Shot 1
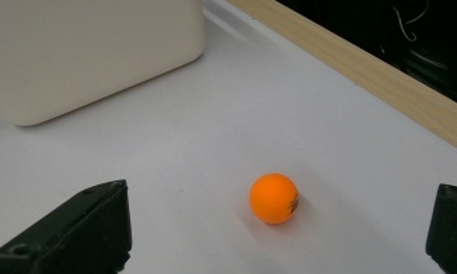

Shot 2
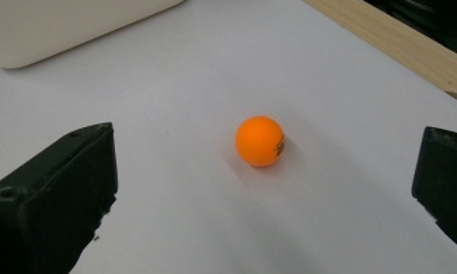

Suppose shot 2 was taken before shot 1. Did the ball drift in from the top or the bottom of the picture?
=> The top.
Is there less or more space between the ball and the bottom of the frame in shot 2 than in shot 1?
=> More.
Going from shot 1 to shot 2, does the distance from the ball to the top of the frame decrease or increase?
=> Decrease.
